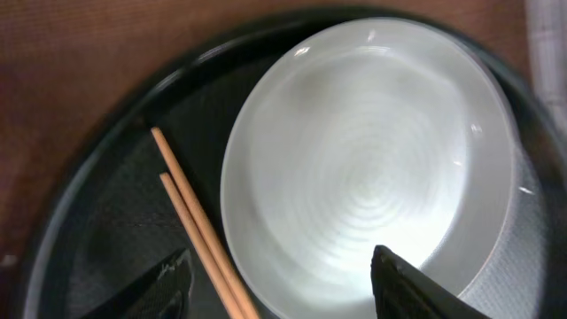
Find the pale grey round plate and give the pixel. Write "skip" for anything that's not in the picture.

(x=372, y=168)

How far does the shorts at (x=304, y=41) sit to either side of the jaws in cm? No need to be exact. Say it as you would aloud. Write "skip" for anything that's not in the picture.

skip

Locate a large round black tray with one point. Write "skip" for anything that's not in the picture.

(x=89, y=231)

